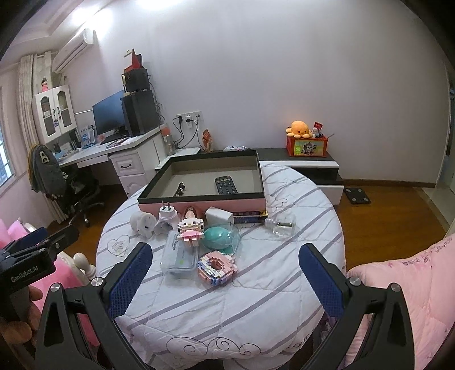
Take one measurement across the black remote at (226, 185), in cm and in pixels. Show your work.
Actual size ≈ 4.6 cm
Endpoints: (217, 188), (234, 183)
Size in pixels = √((234 − 217)² + (188 − 183)²) = 18 px
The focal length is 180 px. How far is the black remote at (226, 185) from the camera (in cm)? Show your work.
Depth = focal length × actual size ÷ size in pixels = 180 × 4.6 ÷ 18 = 46.0 cm
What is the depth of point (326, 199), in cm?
37.1
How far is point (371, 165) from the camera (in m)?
1.374
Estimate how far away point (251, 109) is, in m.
1.358
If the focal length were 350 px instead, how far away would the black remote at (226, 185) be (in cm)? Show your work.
Depth = focal length × actual size ÷ size in pixels = 350 × 4.6 ÷ 18 = 89.4 cm
